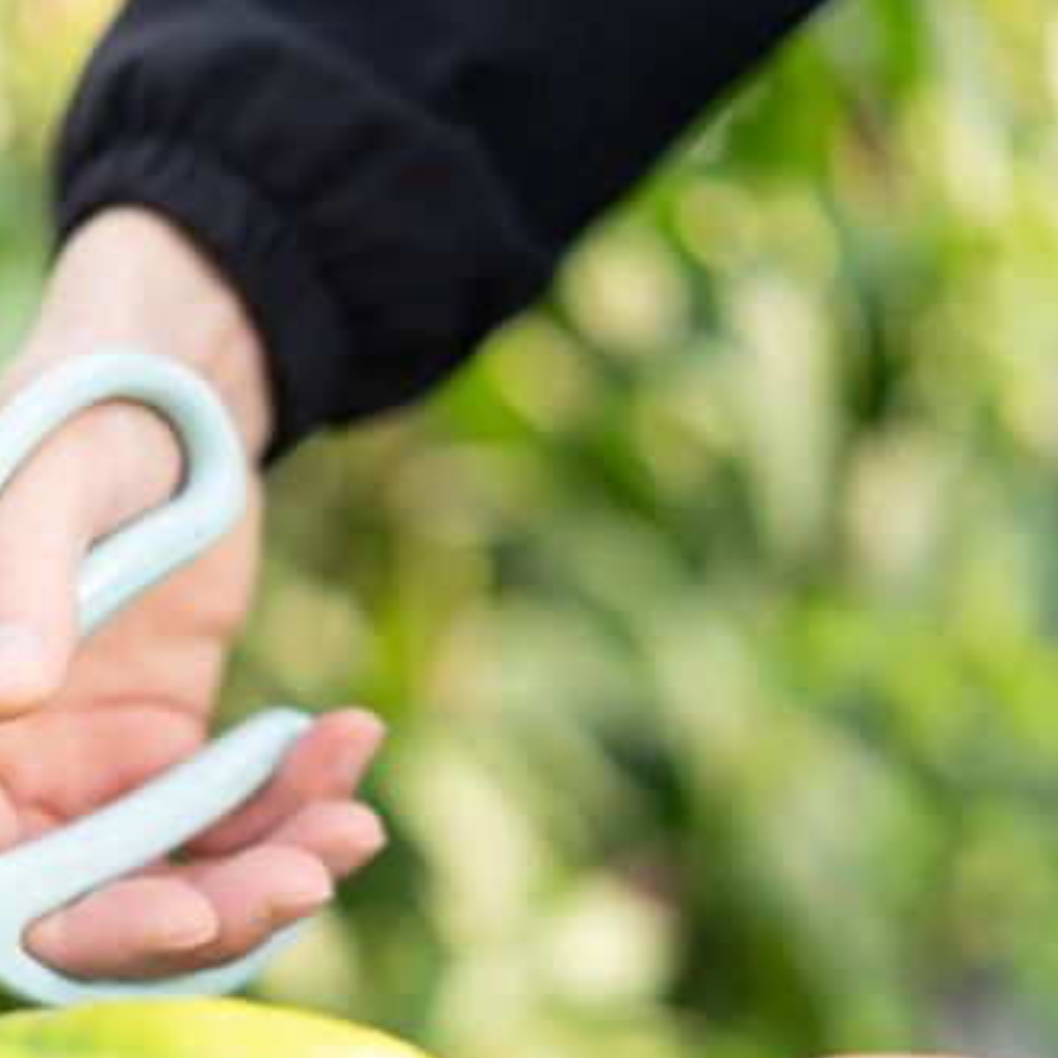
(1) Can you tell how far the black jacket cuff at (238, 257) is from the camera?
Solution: About 983 mm.
